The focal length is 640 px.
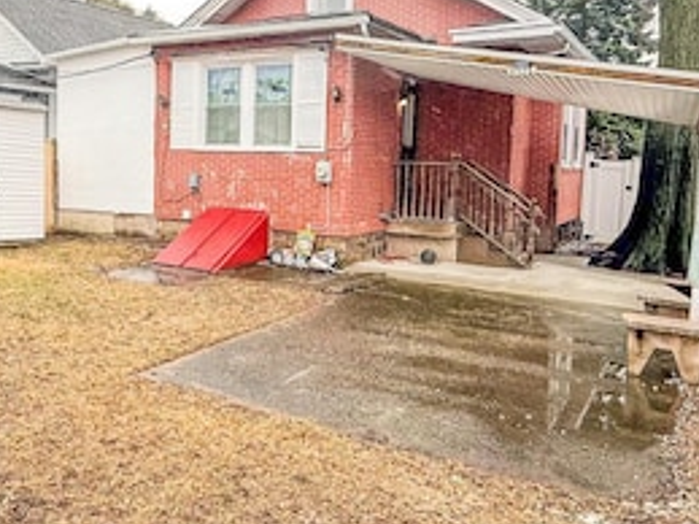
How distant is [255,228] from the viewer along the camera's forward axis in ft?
31.6

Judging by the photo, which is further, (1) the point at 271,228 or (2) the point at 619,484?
(1) the point at 271,228

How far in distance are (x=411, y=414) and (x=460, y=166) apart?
277 inches

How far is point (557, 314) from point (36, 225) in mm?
8474

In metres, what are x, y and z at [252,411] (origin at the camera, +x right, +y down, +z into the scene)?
(-0.65, 0.92, 4.10)

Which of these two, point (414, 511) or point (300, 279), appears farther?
point (300, 279)

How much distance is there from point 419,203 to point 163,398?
7768mm

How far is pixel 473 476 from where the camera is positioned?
3594 mm

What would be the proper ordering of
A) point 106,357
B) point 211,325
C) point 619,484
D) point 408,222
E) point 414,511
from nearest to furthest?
1. point 414,511
2. point 619,484
3. point 106,357
4. point 211,325
5. point 408,222

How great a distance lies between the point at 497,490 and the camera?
11.4ft

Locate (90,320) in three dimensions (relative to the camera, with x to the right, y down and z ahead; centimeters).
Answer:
(-252, 56, 589)

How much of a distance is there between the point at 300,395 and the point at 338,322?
2245 millimetres

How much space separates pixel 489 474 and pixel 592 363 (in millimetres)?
2716

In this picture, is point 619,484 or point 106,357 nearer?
point 619,484

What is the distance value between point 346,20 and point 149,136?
4196 mm

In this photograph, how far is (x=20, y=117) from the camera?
10034mm

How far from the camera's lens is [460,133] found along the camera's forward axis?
12550mm

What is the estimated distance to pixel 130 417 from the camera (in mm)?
3751

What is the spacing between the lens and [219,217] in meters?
10.00

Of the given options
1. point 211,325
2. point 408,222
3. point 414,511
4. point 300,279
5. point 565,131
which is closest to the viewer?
point 414,511

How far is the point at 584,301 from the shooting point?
28.5ft

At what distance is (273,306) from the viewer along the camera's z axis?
7.19 metres

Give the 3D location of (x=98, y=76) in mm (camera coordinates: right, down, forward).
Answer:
(-4922, -3622, 11506)
